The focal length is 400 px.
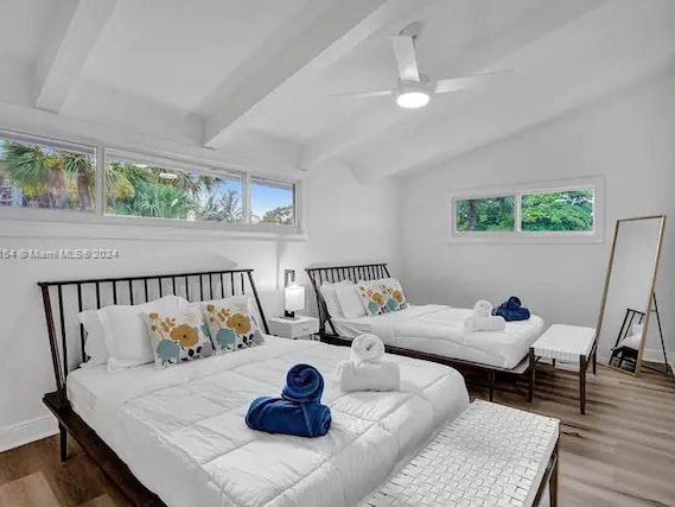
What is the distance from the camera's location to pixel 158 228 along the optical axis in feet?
10.9

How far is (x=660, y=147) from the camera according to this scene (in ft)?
14.2

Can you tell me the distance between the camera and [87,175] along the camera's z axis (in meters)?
3.04

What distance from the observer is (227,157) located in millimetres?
3828

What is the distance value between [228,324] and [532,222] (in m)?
4.10

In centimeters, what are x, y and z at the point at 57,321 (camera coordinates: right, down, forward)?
(-194, 47, 279)

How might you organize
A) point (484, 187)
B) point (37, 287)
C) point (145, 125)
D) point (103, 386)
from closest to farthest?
point (103, 386) → point (37, 287) → point (145, 125) → point (484, 187)

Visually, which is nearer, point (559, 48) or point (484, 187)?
point (559, 48)

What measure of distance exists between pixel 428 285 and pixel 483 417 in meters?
3.99

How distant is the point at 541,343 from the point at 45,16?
4142mm

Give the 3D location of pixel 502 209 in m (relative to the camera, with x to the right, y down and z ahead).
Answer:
(2.21, -0.59, 5.44)

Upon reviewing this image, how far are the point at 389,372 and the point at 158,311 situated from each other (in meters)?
1.67

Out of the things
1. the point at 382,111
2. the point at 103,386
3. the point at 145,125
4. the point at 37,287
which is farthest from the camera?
the point at 382,111

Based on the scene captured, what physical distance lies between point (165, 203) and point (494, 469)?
3126 mm

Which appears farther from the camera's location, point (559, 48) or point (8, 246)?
point (559, 48)

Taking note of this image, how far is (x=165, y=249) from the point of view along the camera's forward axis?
3.38 meters

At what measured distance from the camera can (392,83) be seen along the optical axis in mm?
3390

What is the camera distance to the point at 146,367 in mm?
2583

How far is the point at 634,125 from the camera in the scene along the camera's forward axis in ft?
14.6

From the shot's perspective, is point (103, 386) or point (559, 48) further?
point (559, 48)

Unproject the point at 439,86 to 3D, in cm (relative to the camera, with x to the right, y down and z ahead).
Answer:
(68, -112, 272)

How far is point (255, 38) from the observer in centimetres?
259

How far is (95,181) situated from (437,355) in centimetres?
316
